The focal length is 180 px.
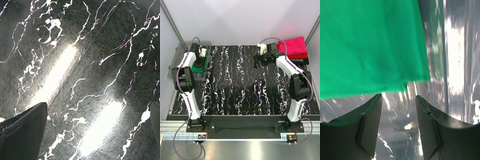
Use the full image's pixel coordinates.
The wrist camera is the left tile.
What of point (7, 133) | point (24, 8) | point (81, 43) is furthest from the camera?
point (24, 8)

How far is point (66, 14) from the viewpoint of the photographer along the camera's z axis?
27.0cm

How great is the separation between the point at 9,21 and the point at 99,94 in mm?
184

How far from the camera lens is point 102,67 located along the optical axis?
0.261 metres

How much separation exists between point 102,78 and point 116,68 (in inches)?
0.96

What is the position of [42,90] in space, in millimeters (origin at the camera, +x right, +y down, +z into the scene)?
(-59, 17, 294)

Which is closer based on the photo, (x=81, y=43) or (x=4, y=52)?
(x=81, y=43)

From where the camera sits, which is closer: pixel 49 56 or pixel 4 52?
pixel 49 56

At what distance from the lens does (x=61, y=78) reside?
0.282m

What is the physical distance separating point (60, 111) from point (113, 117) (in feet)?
0.279

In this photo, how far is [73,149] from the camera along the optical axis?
0.941 feet

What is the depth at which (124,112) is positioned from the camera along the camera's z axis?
25.7 cm

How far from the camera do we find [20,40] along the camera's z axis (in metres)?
0.298

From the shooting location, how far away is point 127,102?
254mm

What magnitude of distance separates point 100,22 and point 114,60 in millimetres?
58

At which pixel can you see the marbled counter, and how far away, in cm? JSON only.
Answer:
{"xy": [103, 40], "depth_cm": 25.7}

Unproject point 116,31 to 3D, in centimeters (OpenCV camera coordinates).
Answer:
(5.1, -6.9, 25.0)

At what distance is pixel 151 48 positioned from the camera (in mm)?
238
